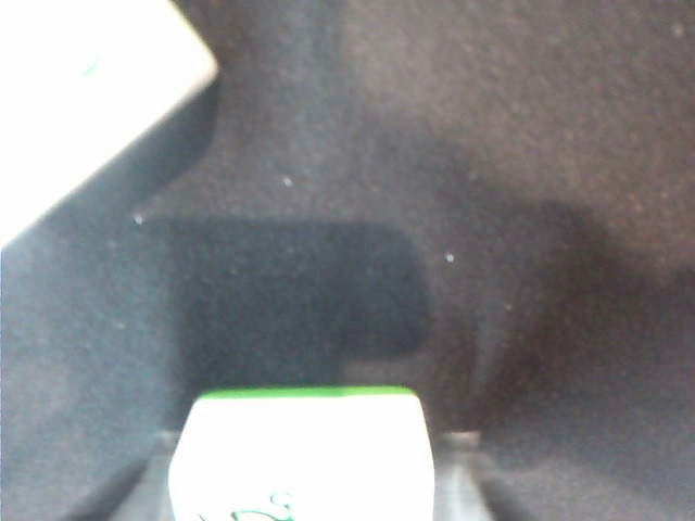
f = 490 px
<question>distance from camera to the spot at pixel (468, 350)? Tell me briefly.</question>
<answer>10.0 centimeters from the camera.</answer>
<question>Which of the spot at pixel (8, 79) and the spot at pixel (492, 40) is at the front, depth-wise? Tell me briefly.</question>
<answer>The closer one is the spot at pixel (8, 79).</answer>
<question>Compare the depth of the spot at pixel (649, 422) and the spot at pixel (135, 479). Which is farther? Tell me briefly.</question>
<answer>I'd go with the spot at pixel (649, 422).</answer>
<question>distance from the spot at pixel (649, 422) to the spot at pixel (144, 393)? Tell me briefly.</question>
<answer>Just about 11.0 centimeters.</answer>
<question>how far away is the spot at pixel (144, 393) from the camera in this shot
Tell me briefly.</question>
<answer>It's 10.3 centimeters away.</answer>
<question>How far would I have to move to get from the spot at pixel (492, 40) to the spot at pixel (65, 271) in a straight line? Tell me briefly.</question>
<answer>Best guess: 8.3 centimeters.</answer>
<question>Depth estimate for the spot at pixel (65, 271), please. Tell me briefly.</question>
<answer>Estimated at 9.1 centimeters.</answer>
